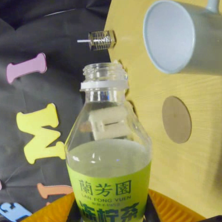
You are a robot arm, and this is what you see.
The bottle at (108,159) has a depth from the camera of 8.0 cm.
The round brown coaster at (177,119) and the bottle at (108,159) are 25.3 cm apart.
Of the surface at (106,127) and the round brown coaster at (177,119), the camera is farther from the round brown coaster at (177,119).
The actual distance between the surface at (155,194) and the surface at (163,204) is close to 1.9 cm.
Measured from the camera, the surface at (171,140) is 33.8 cm away.
